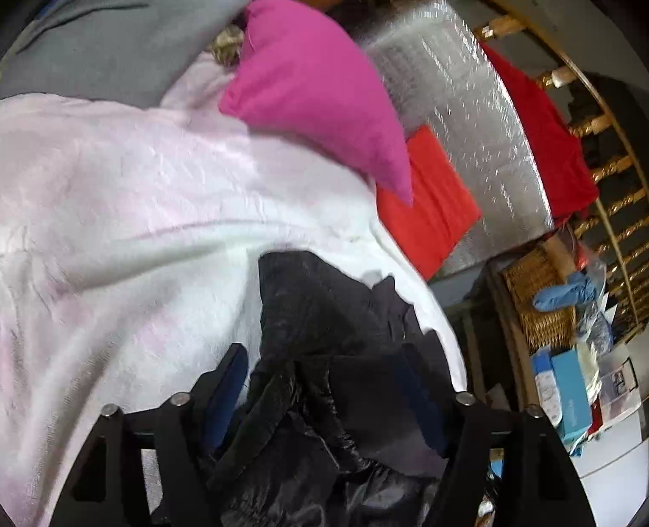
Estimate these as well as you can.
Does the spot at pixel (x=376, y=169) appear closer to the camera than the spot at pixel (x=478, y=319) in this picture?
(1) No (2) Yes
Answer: (2) Yes
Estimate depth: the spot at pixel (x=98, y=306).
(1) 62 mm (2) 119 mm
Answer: (2) 119 mm
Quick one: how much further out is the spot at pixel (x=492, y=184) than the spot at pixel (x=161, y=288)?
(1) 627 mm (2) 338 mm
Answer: (1) 627 mm
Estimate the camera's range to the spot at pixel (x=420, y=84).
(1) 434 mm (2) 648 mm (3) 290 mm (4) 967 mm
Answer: (2) 648 mm
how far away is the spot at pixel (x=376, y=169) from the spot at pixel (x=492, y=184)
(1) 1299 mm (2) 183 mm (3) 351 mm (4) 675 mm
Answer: (4) 675 mm
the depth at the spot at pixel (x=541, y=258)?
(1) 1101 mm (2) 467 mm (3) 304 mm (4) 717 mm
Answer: (4) 717 mm
